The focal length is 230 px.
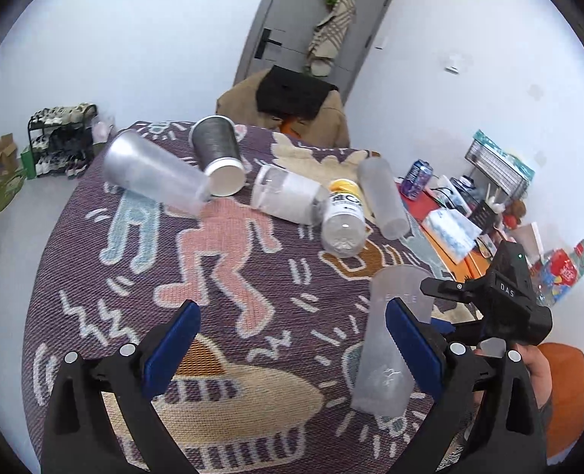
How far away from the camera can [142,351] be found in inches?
2.55

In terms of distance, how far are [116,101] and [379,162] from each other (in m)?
1.74

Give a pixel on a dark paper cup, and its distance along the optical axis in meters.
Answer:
(218,153), 0.309 meters

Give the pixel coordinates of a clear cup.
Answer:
(156, 175)

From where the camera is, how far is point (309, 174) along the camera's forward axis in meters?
0.48

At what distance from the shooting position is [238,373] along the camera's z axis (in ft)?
0.58

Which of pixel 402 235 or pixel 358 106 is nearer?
pixel 402 235

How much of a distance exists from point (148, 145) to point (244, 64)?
1439mm

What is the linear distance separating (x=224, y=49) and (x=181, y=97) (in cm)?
44.4

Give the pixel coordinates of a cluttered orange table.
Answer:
(466, 213)

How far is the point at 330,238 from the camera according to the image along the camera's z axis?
0.989 feet

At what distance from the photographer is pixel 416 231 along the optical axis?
0.46 metres

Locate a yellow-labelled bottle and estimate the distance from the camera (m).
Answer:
(345, 217), 0.298 m

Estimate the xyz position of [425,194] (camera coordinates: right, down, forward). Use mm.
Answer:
(456, -145, 694)

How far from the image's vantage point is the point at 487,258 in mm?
563

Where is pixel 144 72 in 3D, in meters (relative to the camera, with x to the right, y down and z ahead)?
(-0.985, -1.100, 1.020)

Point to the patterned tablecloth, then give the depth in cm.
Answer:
[254,266], 26.9 cm

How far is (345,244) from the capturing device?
1.007 feet

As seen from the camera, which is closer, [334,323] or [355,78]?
[334,323]

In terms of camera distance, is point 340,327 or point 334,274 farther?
point 334,274

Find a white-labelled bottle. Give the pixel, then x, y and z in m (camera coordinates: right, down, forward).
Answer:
[288, 198], at (-0.004, -0.051, 0.306)

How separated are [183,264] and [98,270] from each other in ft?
0.34

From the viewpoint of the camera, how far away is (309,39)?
1180 millimetres
